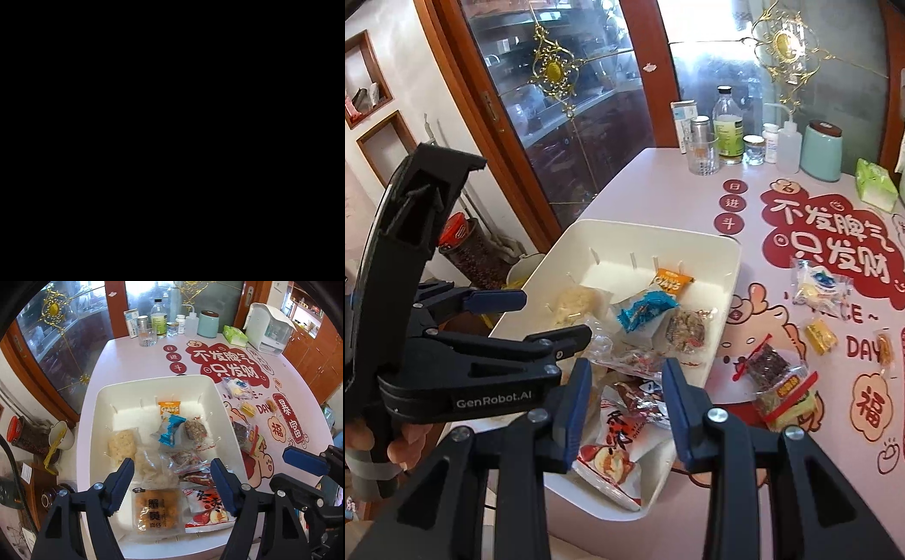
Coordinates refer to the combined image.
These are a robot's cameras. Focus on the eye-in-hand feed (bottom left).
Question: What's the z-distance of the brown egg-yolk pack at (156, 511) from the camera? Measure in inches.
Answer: 7 inches

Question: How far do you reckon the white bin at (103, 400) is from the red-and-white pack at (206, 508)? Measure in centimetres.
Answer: 28 centimetres

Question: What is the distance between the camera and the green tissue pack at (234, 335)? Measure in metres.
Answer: 0.47 metres

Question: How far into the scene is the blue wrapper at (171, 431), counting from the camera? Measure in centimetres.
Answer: 24 centimetres

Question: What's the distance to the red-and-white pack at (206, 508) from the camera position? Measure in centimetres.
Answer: 18 centimetres

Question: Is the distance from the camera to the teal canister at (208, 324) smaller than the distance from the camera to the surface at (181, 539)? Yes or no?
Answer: No

